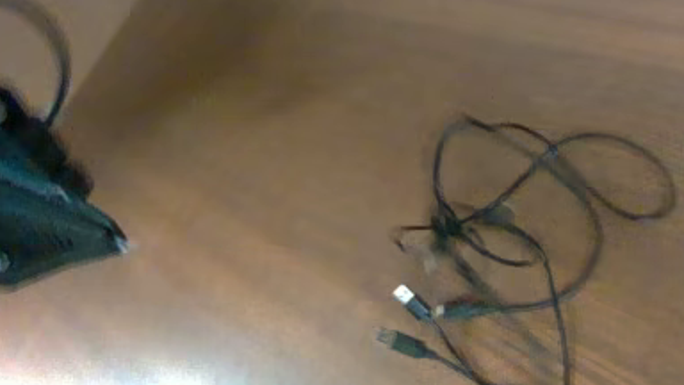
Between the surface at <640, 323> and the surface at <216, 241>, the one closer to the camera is the surface at <640, 323>.
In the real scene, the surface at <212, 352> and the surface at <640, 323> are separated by 38.8 centimeters, point to point.
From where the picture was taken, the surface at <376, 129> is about 58.2 centimeters away.
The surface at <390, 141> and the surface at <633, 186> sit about 23.1 centimeters from each other.
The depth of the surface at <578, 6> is 51.5 centimeters.
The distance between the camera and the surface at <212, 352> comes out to 57.0 centimeters.
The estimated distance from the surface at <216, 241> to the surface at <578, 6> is 43.0 centimeters.
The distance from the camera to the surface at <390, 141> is 56.5 centimeters.
